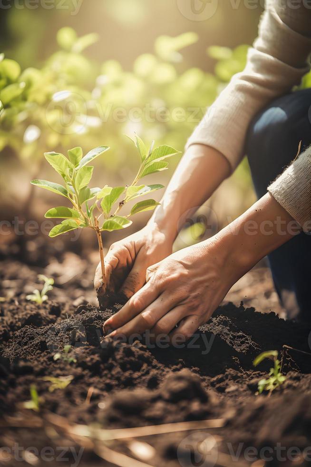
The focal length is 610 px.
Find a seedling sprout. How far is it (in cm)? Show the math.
Pixel: (272, 372)
Opposite edges: (268, 350), (270, 393)
Size in pixels = sqrt((270 - 268)^2 + (393 - 350)^2) = 43 px
True size: about 5.5 cm
Depth = focal length * true size / size in pixels = 610 * 5.5 / 43 = 78.0 cm
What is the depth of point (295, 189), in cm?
83.4
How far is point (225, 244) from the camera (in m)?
0.858
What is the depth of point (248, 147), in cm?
107.0
